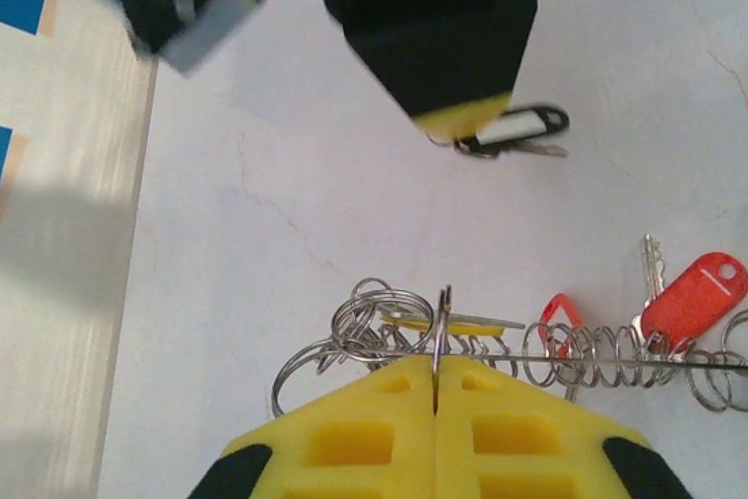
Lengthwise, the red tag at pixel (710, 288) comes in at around 0.04 m.
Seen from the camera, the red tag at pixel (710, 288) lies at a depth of 0.21 m.
